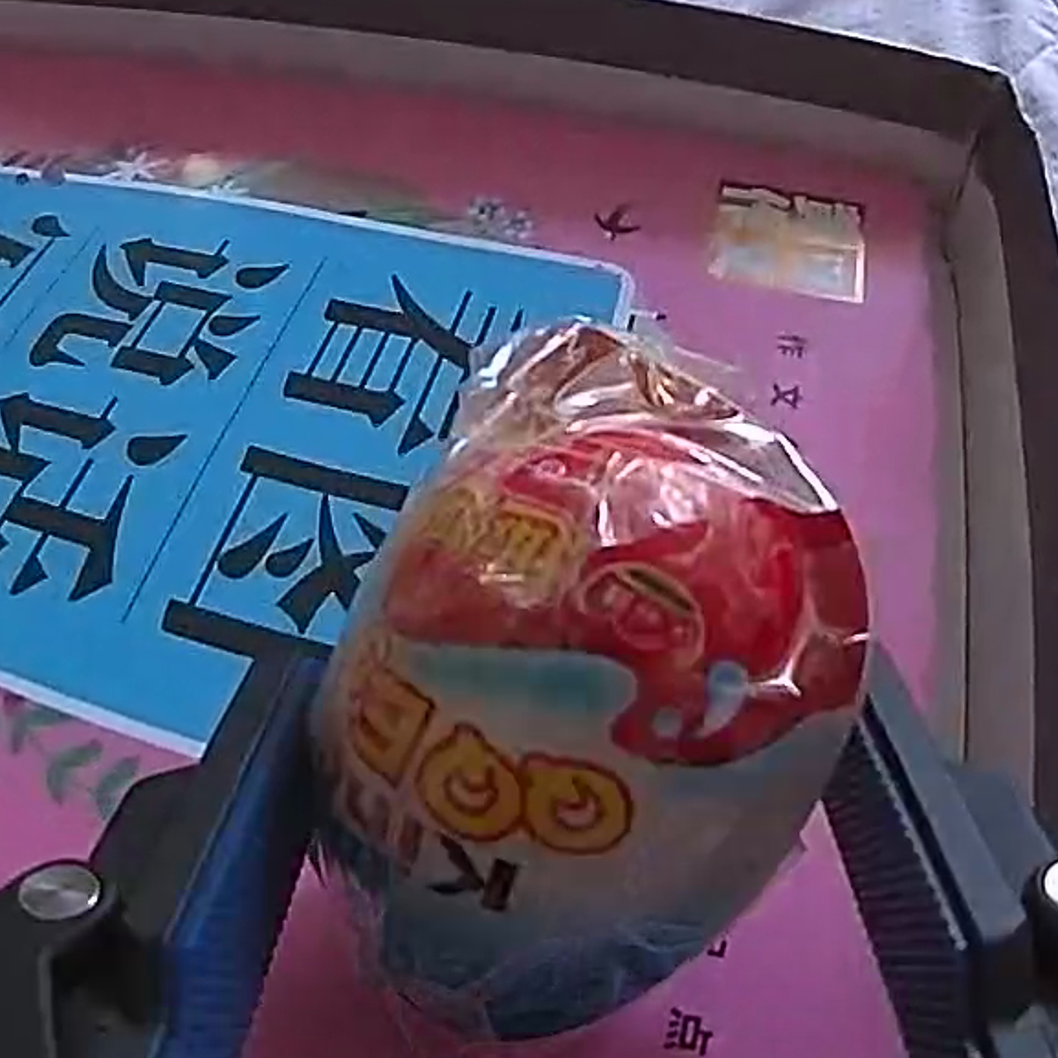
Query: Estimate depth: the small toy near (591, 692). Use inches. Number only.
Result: 3.4
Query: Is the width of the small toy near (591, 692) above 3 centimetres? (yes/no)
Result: Yes
